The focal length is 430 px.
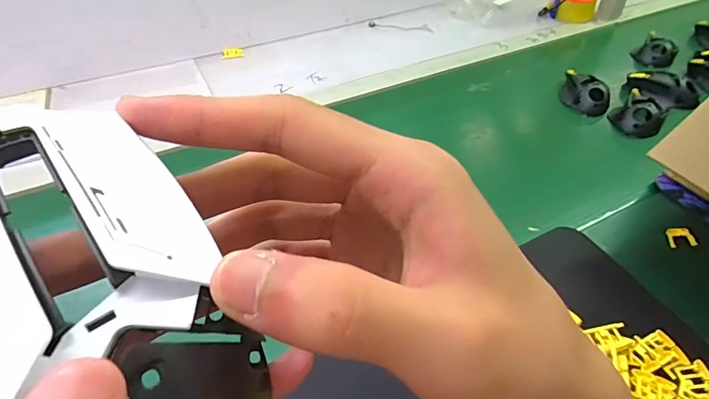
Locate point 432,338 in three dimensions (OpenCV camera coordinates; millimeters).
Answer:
(18, 32, 98)

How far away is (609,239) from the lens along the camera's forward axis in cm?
51.3

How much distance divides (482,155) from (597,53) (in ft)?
1.485

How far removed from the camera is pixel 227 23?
2.751 feet

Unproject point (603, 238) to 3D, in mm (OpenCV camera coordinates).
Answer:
(300, 47, 514)

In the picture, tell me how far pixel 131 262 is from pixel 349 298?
47mm

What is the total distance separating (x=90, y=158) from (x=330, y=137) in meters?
0.063

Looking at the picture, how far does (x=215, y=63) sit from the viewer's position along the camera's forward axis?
2.764ft

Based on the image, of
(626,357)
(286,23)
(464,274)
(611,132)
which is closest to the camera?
(464,274)

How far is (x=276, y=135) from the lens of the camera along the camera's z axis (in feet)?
0.408

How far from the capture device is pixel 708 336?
439 mm

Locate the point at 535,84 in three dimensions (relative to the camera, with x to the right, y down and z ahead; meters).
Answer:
(0.480, -0.304, 1.130)

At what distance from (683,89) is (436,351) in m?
0.807

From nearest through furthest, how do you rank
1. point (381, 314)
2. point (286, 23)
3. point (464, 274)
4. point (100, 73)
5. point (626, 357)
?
1. point (381, 314)
2. point (464, 274)
3. point (626, 357)
4. point (100, 73)
5. point (286, 23)

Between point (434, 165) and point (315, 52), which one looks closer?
point (434, 165)

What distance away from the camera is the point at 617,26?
95.8 centimetres

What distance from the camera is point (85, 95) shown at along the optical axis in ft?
2.633

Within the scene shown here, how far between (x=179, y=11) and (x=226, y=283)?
84.6 centimetres

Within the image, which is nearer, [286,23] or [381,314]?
[381,314]

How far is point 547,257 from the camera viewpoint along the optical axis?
1.764ft

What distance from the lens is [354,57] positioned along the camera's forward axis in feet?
2.787

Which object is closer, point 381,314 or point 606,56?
point 381,314

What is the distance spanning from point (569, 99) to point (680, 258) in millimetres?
336
